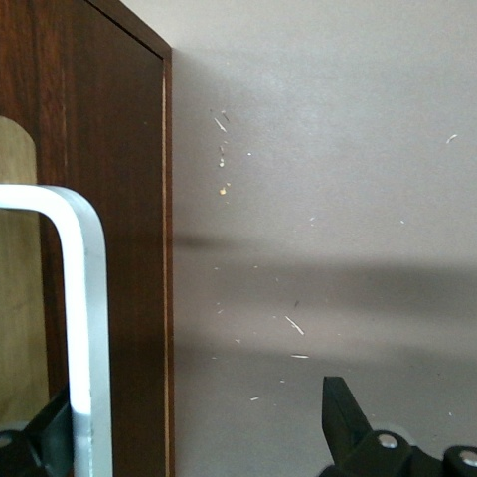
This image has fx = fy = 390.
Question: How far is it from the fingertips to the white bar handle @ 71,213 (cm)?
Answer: 9.5 cm

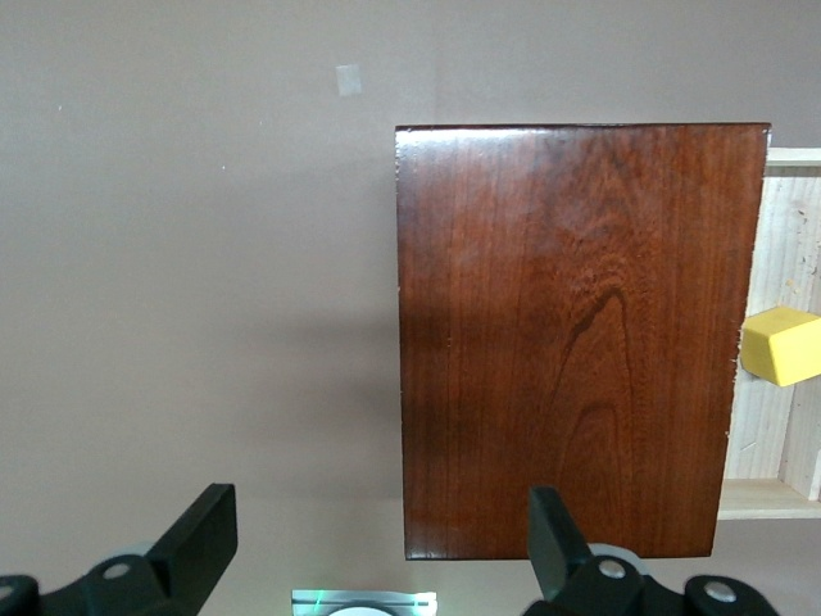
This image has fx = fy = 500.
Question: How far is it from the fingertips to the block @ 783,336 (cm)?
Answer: 40.6 cm

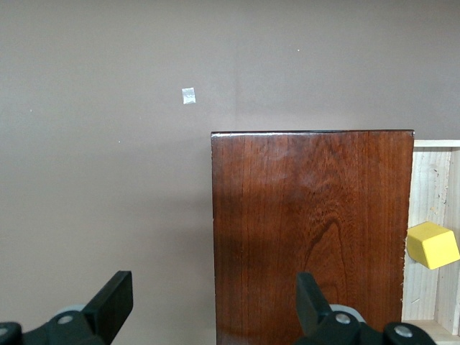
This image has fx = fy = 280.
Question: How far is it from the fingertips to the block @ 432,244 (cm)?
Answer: 39.8 cm

